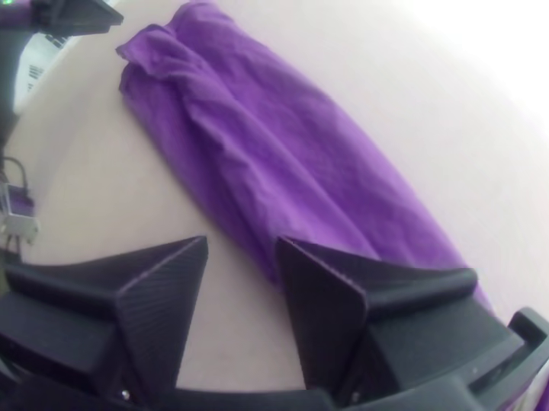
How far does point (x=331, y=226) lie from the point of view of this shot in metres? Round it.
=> 0.19
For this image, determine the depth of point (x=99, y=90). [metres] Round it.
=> 0.30
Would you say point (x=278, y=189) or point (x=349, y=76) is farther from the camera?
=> point (x=349, y=76)
